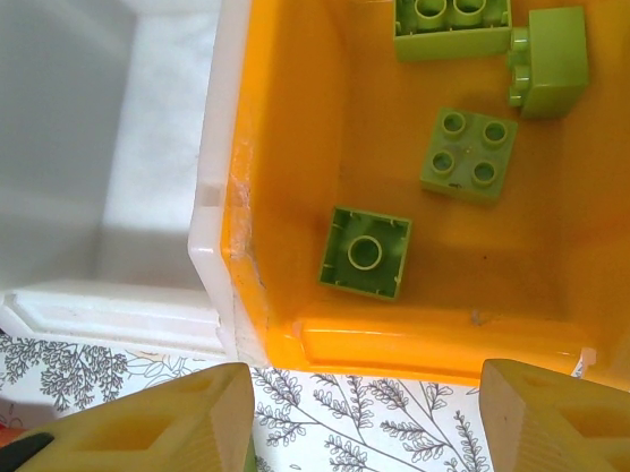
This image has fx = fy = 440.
- Would moving the gripper ahead by 2 inches carry its fingertips past the light green brick at (469, 148)?
- no
- Could you check whether the orange-yellow bin at (580, 262) is right or left of the gripper in this image?
- right
- Moving the orange-yellow bin at (580, 262) toward the light green lego at (452, 13): is that a move to the left or to the right in this view?
- left
- What 3D move in camera directions (left/right, up/down, forward/back) takes the light green lego at (452, 13) to the position of the light green brick at (469, 148)? (Unit: inches)
- 0.2 inches to the right; 2.3 inches down; 0.4 inches back
- If the gripper wants to line up with the white container at (100, 173), which way should it move laterally?
- left
